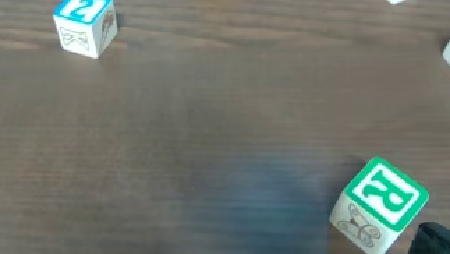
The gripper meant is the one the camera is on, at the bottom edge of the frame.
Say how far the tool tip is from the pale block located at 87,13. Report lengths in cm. 22.0 cm.
